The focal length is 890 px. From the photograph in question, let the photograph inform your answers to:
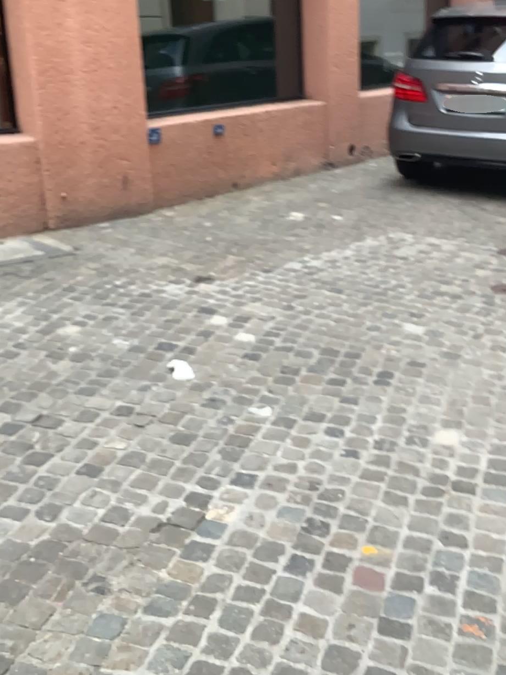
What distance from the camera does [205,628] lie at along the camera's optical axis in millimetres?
2354

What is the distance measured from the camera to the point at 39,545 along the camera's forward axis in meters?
2.65

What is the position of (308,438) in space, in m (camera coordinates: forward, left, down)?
(3.37, -0.21, 0.38)

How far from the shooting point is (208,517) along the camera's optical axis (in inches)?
112

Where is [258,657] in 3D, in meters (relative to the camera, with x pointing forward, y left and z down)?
(2.26, -0.01, 0.80)

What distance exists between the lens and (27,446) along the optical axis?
3184mm

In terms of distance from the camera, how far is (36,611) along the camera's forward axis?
2.37 m

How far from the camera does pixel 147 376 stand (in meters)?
3.81

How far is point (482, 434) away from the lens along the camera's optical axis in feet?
11.3

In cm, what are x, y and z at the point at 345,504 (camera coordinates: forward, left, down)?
(295, -30, 55)

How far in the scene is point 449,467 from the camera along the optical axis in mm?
3201

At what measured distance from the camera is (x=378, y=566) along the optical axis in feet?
8.66
